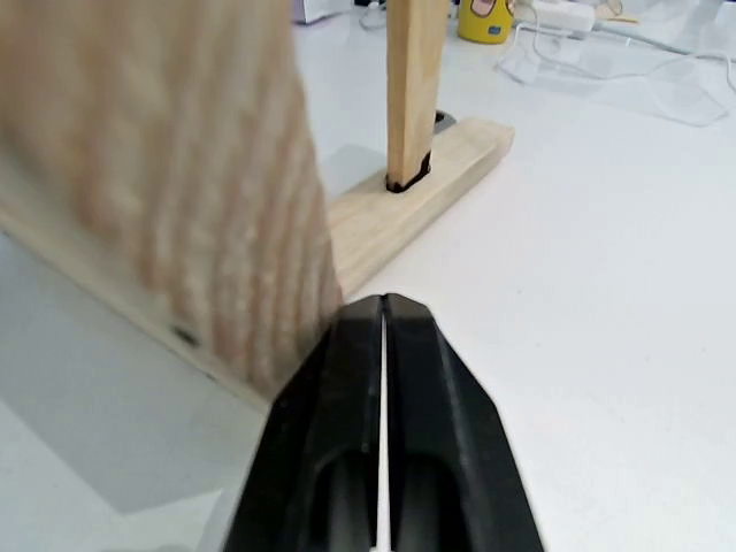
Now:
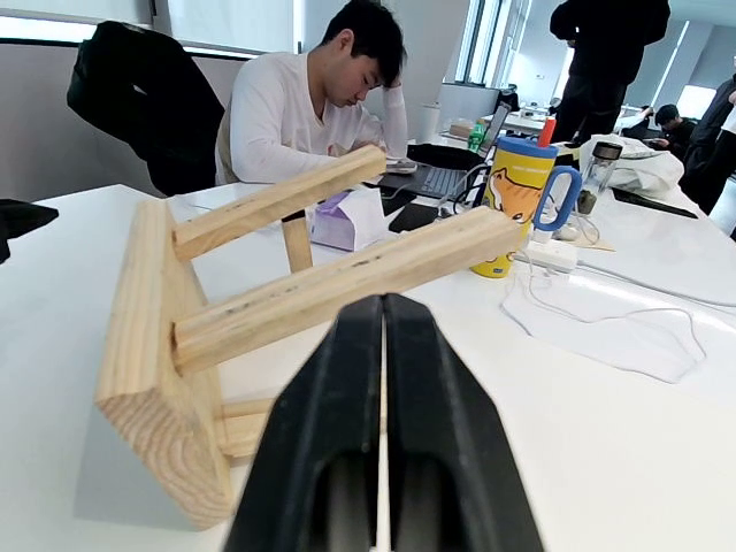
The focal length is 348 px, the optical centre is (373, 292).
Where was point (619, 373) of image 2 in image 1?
[638, 118]
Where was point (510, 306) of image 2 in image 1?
[507, 65]
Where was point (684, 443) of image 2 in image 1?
[713, 172]
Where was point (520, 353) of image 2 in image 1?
[517, 105]
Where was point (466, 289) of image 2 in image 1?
[453, 54]
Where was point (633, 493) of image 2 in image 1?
[648, 212]
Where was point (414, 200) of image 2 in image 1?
out of view
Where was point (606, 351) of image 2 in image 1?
[624, 100]
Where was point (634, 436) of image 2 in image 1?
[652, 167]
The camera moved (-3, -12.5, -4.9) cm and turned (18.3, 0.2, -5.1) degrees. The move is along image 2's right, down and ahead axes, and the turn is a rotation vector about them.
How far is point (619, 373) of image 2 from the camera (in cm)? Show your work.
In image 1: (638, 118)
Lens distortion: small
Corrected for the turn = (638, 118) rotated by (-18.3, -0.2, 5.1) degrees = (622, 263)
Disparity in y = 263 − 373 = -110 px
Pixels from centre = 263 − 292 = -29 px
Depth = (focal length × move down − pixels from centre × move ahead) / disparity = (348 × (-12.5) − (-29) × (-4.9)) / (-110) = (-4350 − 142.1) / (-110) = -4492.1 / (-110) = 40.8 cm
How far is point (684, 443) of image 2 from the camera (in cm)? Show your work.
In image 1: (713, 172)
Lens distortion: small
Corrected for the turn = (713, 172) rotated by (-18.3, -0.2, 5.1) degrees = (701, 316)
Disparity in y = 316 − 443 = -127 px
Pixels from centre = 316 − 292 = 24 px
Depth = (focal length × move down − pixels from centre × move ahead) / disparity = (348 × (-12.5) − 24 × (-4.9)) / (-127) = (-4350 − (-117.6)) / (-127) = -4232.4 / (-127) = 33.3 cm
